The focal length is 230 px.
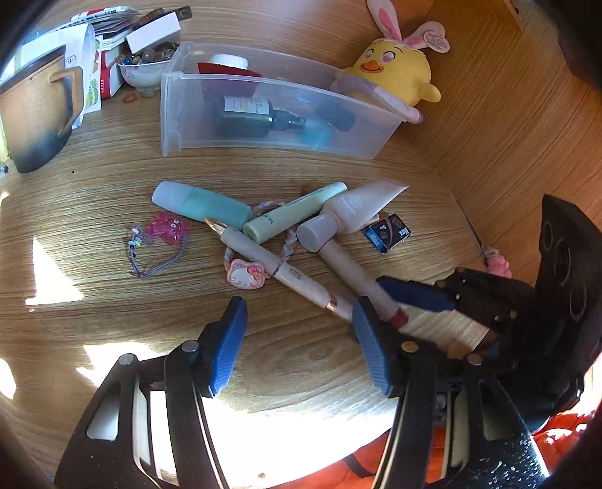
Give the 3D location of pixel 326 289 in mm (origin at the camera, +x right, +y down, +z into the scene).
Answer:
(18, 31, 153)

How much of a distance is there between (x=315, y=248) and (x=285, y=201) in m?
0.051

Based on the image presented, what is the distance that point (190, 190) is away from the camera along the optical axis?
0.464ft

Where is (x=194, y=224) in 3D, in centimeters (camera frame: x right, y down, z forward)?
(-7.2, -1.3, 14.5)

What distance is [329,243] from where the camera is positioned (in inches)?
6.31

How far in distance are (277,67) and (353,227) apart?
265 mm

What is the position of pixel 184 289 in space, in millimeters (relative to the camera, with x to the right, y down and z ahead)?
(-67, 27, 120)

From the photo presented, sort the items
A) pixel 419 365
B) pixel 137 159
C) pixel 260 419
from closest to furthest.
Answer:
1. pixel 419 365
2. pixel 260 419
3. pixel 137 159

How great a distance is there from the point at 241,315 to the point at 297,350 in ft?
0.141

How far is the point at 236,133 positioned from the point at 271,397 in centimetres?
20.6

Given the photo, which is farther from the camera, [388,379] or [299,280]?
[299,280]

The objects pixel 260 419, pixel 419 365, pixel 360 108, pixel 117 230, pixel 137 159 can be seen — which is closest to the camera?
pixel 419 365

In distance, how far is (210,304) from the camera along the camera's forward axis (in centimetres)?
12.1

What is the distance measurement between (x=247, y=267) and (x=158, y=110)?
0.236 m

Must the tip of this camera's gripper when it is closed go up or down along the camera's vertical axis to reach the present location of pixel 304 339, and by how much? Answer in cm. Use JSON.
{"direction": "down", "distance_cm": 2.2}

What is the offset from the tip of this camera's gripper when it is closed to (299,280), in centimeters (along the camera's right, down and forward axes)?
(0.0, -1.2, 0.6)

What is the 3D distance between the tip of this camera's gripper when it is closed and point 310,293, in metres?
0.010

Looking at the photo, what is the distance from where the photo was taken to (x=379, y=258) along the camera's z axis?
186 millimetres

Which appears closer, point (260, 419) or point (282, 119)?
point (260, 419)

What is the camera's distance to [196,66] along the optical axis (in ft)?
0.708

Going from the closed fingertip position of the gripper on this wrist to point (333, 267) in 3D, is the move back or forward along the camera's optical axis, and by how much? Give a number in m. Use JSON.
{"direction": "forward", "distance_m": 0.028}

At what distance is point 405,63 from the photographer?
0.256m

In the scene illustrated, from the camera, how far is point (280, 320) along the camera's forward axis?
0.131 meters

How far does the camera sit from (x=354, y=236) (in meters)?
0.190

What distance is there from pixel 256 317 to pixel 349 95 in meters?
0.347

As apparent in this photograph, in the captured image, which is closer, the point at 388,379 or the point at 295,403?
the point at 388,379

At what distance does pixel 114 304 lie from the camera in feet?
0.320
